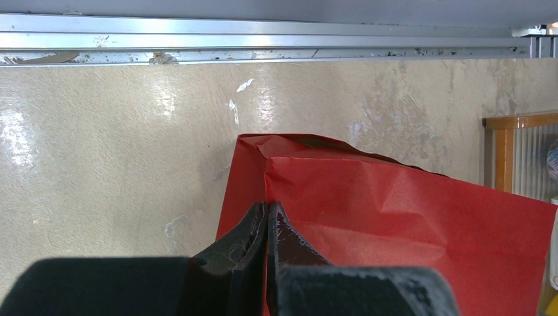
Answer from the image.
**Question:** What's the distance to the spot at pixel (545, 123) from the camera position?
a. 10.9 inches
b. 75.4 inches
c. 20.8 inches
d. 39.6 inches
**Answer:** a. 10.9 inches

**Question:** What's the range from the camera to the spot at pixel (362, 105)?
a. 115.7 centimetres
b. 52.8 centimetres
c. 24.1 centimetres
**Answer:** c. 24.1 centimetres

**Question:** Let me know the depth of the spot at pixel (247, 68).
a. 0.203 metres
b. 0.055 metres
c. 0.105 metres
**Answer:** a. 0.203 metres

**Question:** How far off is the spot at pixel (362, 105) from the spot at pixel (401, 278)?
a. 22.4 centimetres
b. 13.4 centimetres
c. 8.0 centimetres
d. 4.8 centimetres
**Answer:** a. 22.4 centimetres

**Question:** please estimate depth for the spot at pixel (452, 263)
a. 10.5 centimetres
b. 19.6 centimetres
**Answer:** b. 19.6 centimetres

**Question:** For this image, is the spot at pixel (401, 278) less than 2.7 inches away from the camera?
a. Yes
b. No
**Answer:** a. Yes

